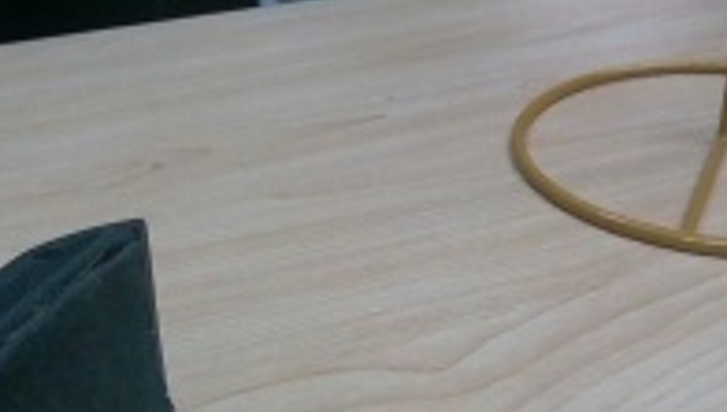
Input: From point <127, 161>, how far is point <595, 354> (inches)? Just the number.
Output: 8.2
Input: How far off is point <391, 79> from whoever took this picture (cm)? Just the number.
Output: 38.5
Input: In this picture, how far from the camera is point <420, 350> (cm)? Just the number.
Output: 20.8
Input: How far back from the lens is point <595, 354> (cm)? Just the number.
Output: 19.9
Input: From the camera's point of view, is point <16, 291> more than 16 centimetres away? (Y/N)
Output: N
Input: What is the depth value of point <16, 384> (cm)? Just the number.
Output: 6.9
